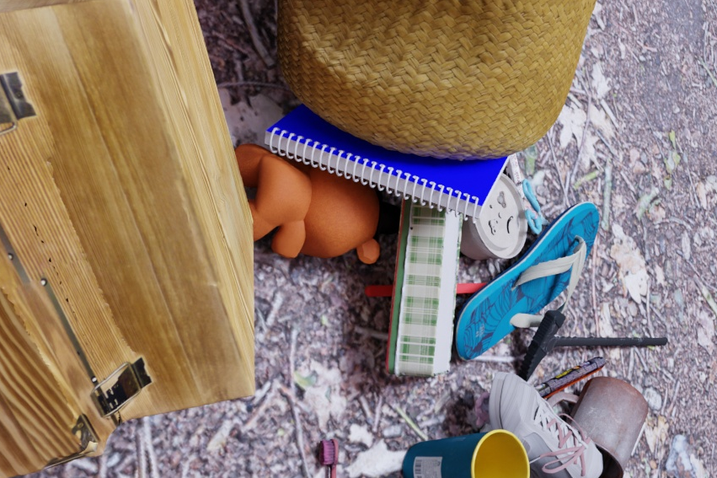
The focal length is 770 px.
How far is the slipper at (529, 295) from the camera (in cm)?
93.5
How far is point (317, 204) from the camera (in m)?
0.703
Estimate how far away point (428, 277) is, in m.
0.777
